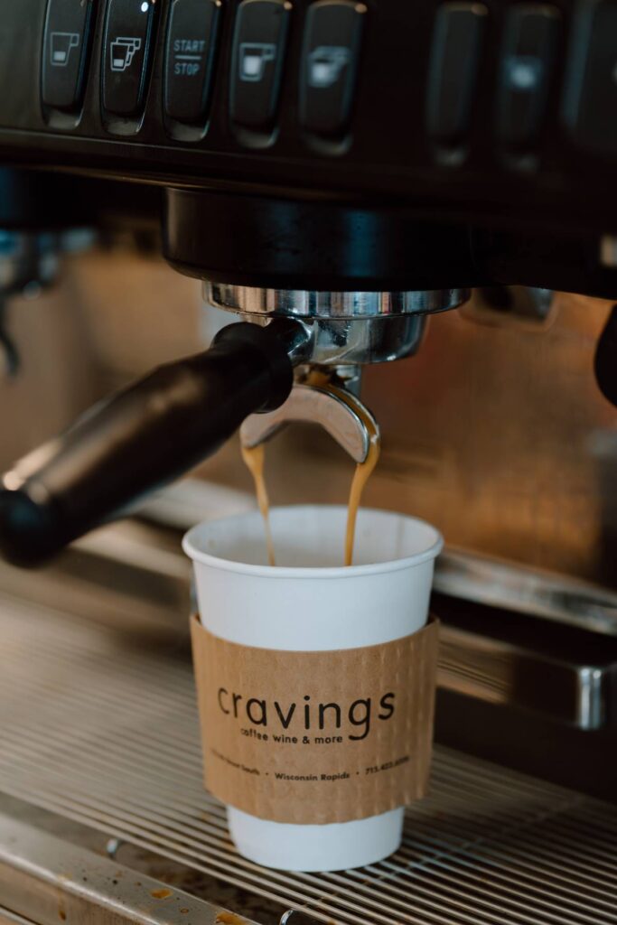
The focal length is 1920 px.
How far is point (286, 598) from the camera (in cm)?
65.7
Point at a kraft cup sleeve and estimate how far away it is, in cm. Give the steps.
Position in the image: (316, 725)
Endpoints: (201, 725), (431, 725)
Size in pixels = 431 − 201 = 230 px
True size ≈ 8.0 cm
Depth = focal length × true size ÷ size in pixels = 1920 × 8.0 ÷ 230 = 66.8 cm
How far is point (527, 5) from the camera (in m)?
0.49
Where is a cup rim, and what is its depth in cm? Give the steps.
Position in the image: (310, 571)
Endpoints: (184, 550), (441, 548)
Size in pixels = √((441 − 184)² + (550 − 548)²) = 257 px
True size ≈ 8.8 cm
Depth = focal length × true size ÷ size in pixels = 1920 × 8.8 ÷ 257 = 65.7 cm
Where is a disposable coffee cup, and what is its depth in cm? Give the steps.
Position in the image: (319, 675)
Endpoints: (311, 508), (316, 869)
Size in pixels = √((316 − 311)² + (869 − 508)²) = 361 px
True size ≈ 12.6 cm
Depth = focal length × true size ÷ size in pixels = 1920 × 12.6 ÷ 361 = 67.0 cm
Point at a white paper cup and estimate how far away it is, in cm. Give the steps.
Position in the image: (313, 624)
Endpoints: (313, 505), (316, 869)
Size in pixels = √((316 − 313)² + (869 − 505)²) = 364 px
True size ≈ 12.8 cm
Depth = focal length × true size ÷ size in pixels = 1920 × 12.8 ÷ 364 = 67.5 cm
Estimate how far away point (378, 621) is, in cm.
66.3
